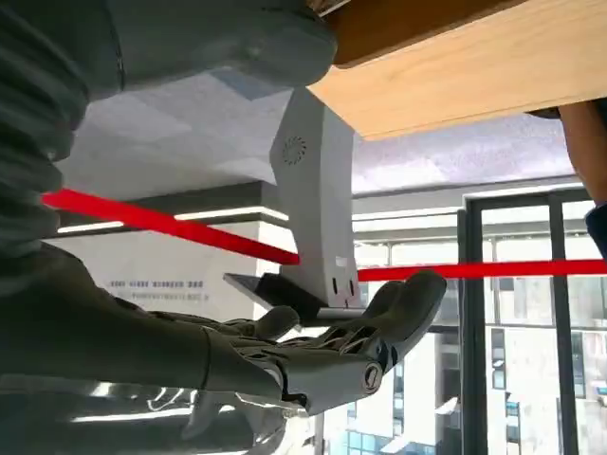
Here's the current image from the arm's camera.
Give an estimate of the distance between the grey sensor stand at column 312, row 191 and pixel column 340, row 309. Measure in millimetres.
About 346 mm.

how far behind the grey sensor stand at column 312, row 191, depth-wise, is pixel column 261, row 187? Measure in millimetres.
About 1608 mm.

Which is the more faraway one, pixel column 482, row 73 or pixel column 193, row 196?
Pixel column 193, row 196.

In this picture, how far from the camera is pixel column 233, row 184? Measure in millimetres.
About 2842 mm.

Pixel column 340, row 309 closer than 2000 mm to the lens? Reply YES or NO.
YES.

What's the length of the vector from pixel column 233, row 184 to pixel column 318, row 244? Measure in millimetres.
About 1800 mm.

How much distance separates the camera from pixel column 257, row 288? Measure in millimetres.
About 1117 mm.

